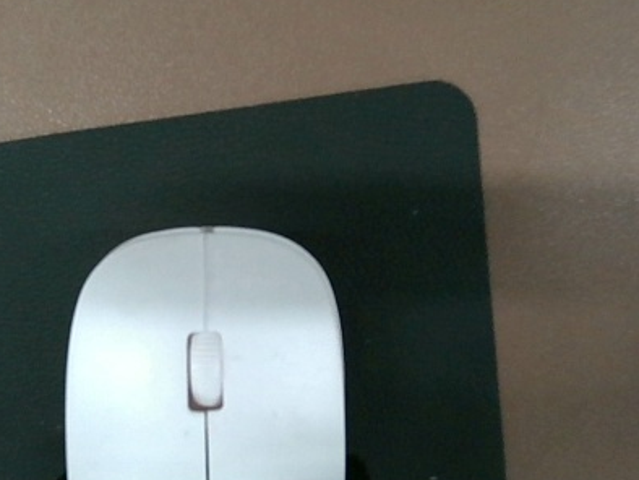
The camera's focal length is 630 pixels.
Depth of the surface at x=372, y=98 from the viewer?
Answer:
166mm
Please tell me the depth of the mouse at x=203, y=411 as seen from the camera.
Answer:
119mm
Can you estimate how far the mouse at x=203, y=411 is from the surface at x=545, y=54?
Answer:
124mm
